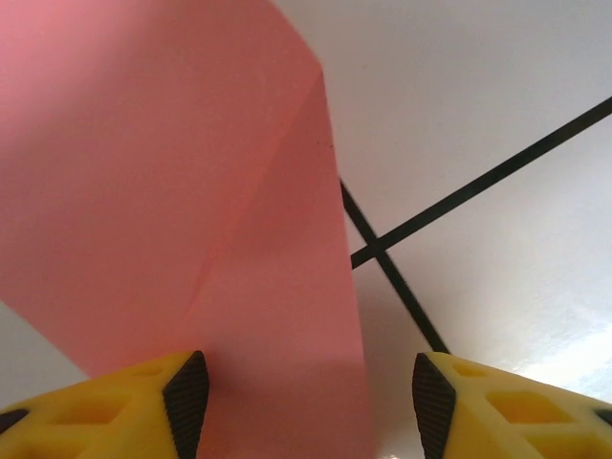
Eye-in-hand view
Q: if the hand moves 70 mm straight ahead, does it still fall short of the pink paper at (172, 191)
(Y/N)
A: N
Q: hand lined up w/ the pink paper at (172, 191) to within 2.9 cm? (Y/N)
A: N
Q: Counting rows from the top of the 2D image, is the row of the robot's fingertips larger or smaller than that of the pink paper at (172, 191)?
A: larger
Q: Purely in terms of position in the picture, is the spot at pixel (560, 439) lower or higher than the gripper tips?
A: lower
